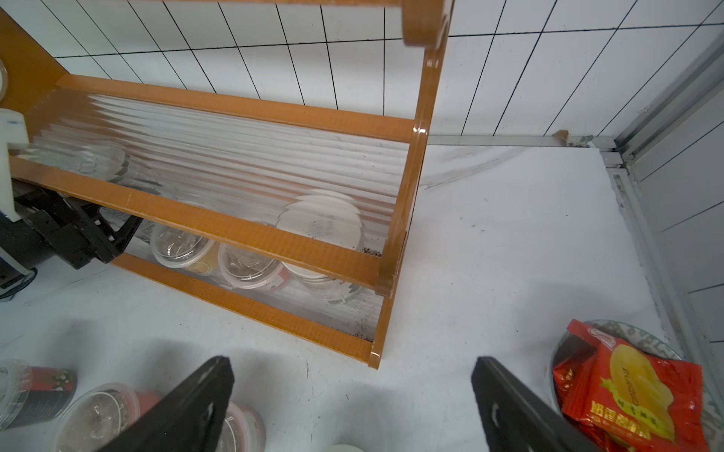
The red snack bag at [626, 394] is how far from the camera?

Roughly 19.4 cm from the viewpoint.

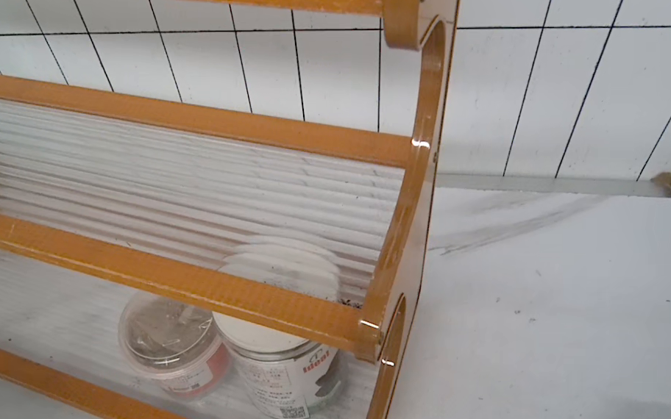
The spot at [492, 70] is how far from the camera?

Roughly 48.2 cm from the viewpoint.

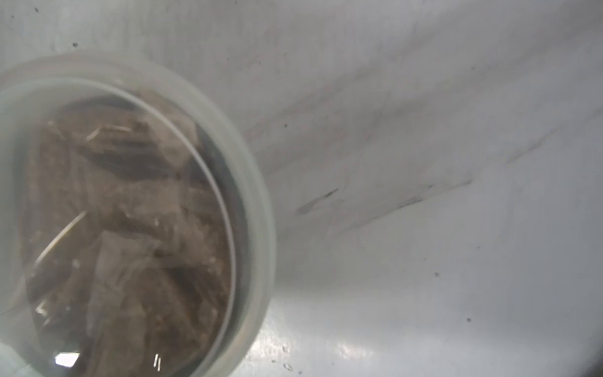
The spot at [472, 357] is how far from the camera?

Roughly 13.0 cm from the viewpoint.

